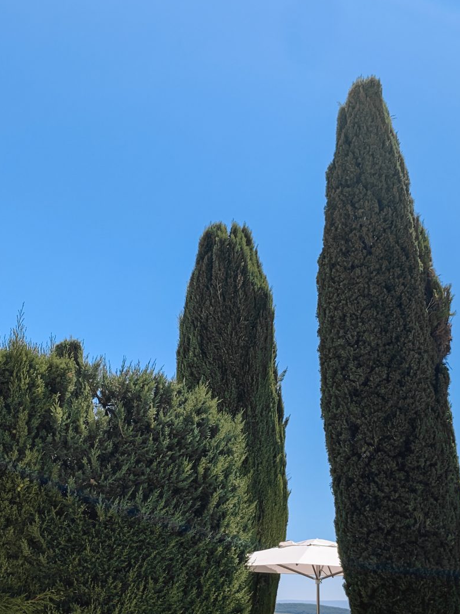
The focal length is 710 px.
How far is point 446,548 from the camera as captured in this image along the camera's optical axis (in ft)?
29.0

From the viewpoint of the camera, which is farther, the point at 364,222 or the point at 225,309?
the point at 225,309

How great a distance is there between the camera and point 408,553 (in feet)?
28.7

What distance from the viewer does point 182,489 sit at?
549 cm

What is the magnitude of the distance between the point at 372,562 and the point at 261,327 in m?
6.24

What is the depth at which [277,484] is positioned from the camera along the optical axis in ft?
44.6

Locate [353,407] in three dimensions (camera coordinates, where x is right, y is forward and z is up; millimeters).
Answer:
(1630, 9410, -1338)

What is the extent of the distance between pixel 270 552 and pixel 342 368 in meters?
3.05

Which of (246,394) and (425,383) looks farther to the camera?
(246,394)

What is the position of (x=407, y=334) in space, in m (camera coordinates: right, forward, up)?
(2.33, 9.46, -0.38)

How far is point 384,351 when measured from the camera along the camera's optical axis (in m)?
9.45

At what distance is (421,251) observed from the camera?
33.2ft

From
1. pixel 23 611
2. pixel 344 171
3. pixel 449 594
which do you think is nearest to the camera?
pixel 23 611

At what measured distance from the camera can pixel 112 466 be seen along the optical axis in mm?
5218

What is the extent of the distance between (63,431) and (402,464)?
5340mm

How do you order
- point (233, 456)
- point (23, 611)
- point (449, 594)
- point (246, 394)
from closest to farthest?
1. point (23, 611)
2. point (233, 456)
3. point (449, 594)
4. point (246, 394)

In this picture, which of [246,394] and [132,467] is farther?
[246,394]

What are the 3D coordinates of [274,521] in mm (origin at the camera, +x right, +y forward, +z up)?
(869, 13428, -4129)

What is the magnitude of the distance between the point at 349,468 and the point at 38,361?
5.25 metres

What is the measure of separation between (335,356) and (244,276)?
5158 mm

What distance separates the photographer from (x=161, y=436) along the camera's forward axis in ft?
18.1

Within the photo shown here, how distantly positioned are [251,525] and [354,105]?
707 cm

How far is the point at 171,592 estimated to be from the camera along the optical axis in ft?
16.6
